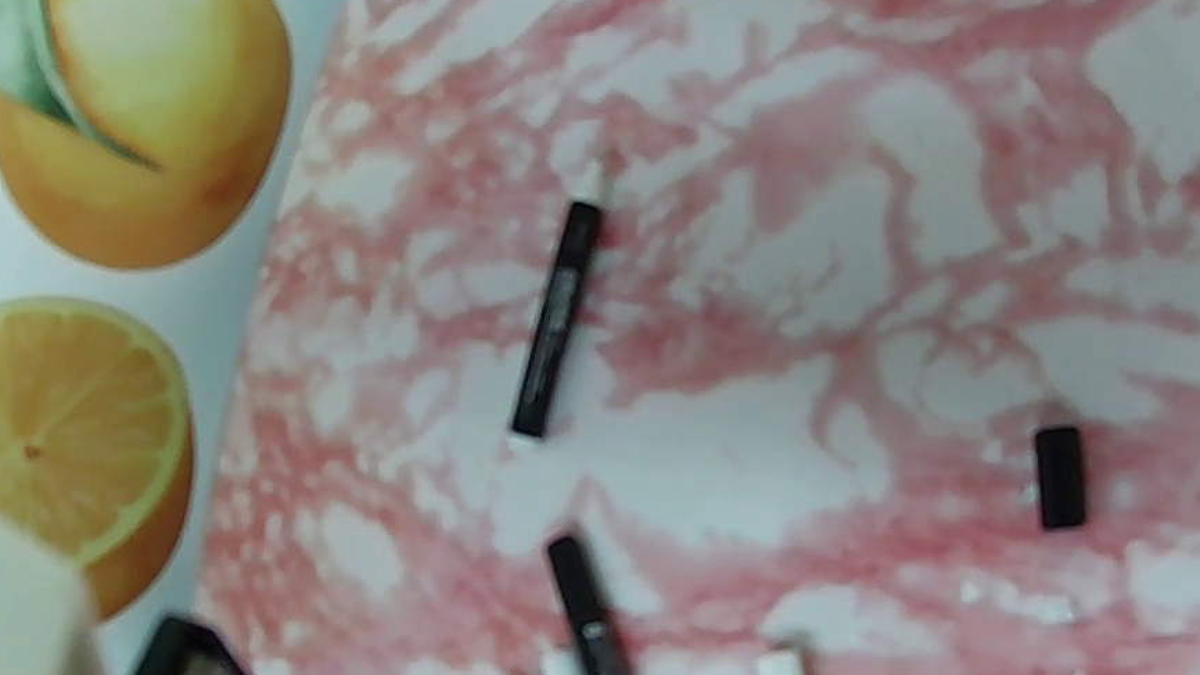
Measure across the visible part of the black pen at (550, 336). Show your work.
True size ≈ 13.0 cm
Opposite edges: (524, 436), (600, 156)
Size in pixels = √((600 - 524)² + (436 - 156)²) = 290 px
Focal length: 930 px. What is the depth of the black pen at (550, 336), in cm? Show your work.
Depth = focal length · true size / size in pixels = 930 · 13.0 / 290 = 41.7 cm
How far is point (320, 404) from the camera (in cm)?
52.5
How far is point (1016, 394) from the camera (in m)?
0.28
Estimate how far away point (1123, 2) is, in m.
0.28
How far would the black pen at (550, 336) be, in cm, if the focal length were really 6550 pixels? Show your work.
Depth = focal length · true size / size in pixels = 6550 · 13.0 / 290 = 293.6 cm
